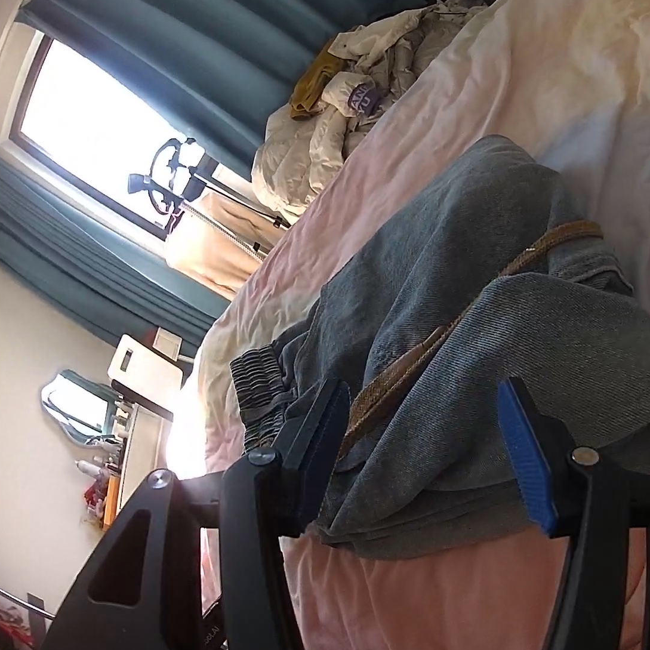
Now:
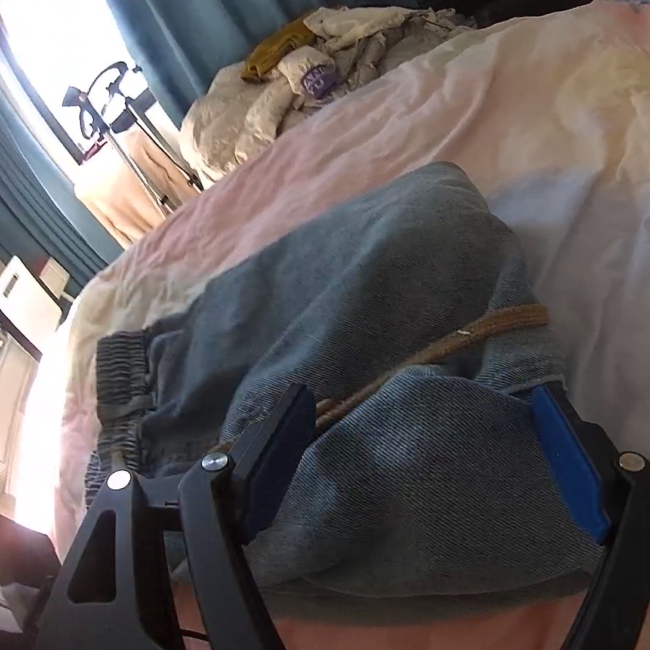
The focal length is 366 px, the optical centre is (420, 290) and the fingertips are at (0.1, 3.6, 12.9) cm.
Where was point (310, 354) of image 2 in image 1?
[419, 300]
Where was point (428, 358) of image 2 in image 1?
[506, 273]
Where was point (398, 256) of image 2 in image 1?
[469, 213]
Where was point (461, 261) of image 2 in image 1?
[519, 205]
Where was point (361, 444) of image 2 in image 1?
[467, 342]
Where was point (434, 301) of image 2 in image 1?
[505, 239]
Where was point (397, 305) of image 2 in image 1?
[477, 249]
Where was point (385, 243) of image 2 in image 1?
[456, 206]
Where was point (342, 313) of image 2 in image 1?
[437, 263]
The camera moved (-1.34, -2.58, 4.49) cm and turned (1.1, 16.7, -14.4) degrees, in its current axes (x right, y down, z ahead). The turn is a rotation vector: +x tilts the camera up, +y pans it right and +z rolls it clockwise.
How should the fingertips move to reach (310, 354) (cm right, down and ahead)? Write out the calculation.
Match in image 1: (419, 300)
Lens distortion: small
Without the rotation = (419, 300) rotated by (-1.1, -16.7, 14.4) degrees = (307, 293)
Parallax in y = 293 - 354 = -61 px
Pixels from centre = 293 - 290 = 3 px
Depth = (focal length × move down - pixels from centre × move ahead) / parallax = (366 × (-2.58) - 3 × 4.49) / (-61) = (-944.28 - 13.47) / (-61) = -957.75 / (-61) = 15.7 cm
Right of the camera ≈ -5.0 cm
Down from the camera ≈ 2.9 cm
From the fingertips = (right, down, depth) - fingertips = (-5.0, 2.9, 15.7) - (0.1, 3.6, 12.9) = (-5.1, -0.7, 2.8) cm
If I closed now, would that point be between the fingertips? no
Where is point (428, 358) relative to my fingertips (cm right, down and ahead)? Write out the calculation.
Match in image 1: (506, 273)
Lens distortion: small
Without the rotation = (506, 273) rotated by (-1.1, -16.7, 14.4) degrees = (399, 289)
Parallax in y = 289 - 358 = -69 px
Pixels from centre = 289 - 290 = -1 px
Depth = (focal length × move down - pixels from centre × move ahead) / parallax = (366 × (-2.58) - (-1) × 4.49) / (-69) = (-944.28 - (-4.49)) / (-69) = -939.79 / (-69) = 13.6 cm
Right of the camera = (x - centre x) × depth / focal length = (428 - 420) × 13.6 / 366 = 0.3 cm
Down from the camera = (y - centre y) × depth / focal length = (358 - 290) × 13.6 / 366 = 2.5 cm
From the fingertips = (right, down, depth) - fingertips = (0.3, 2.5, 13.6) - (0.1, 3.6, 12.9) = (0.2, -1.1, 0.7) cm
If I closed now, would that point be between the fingertips? maybe
